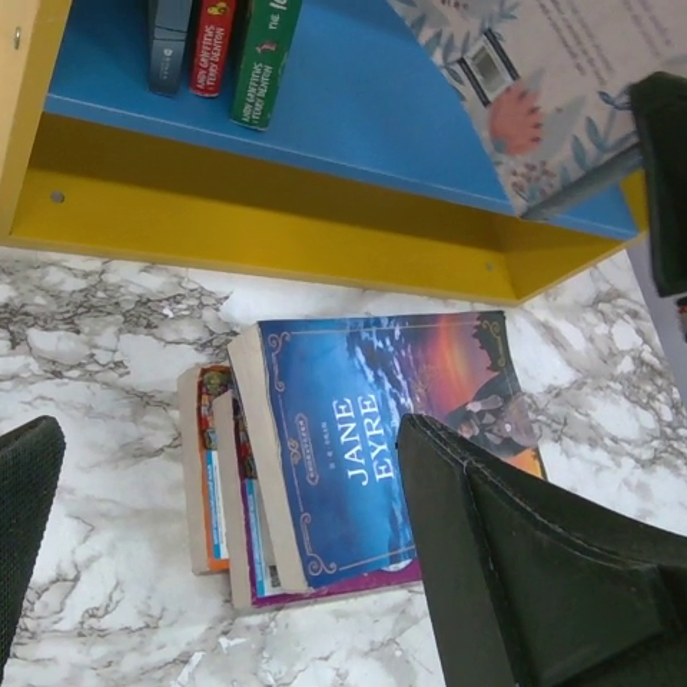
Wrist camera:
In the gripper's forward direction, the gap from the tips to the blue board at (368, 125) measures 11 in.
The Euclidean distance from the gripper fingertips to the blue book at (335, 375) is 9 in.
To bring the tool in line with the blue board at (368, 125), nudge it right.
